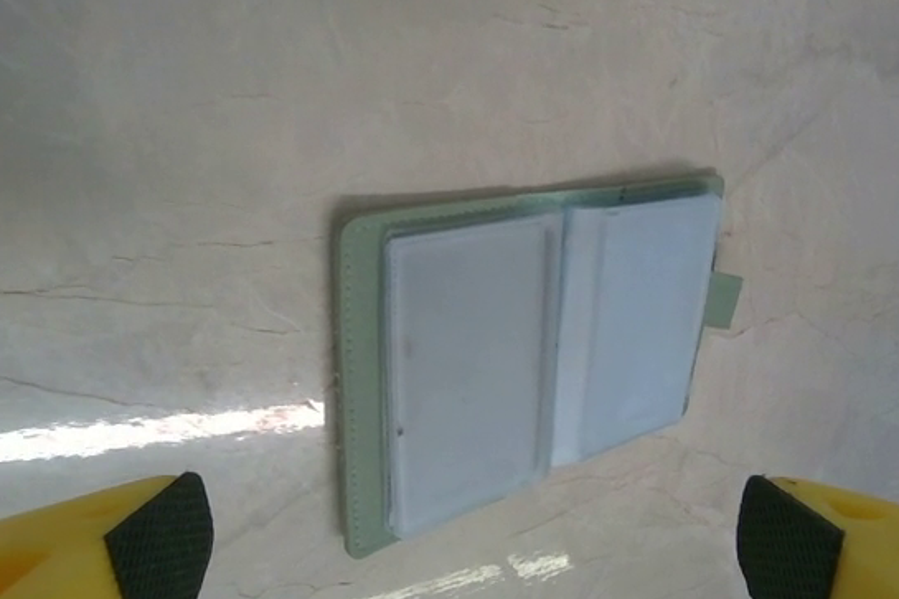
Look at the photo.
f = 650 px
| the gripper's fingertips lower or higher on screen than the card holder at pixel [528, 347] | Lower. |
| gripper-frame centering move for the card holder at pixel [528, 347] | Right: 18 mm / down: 40 mm. |
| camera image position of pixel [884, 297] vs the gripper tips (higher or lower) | Higher. |
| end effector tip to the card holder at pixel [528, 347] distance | 113 mm. |
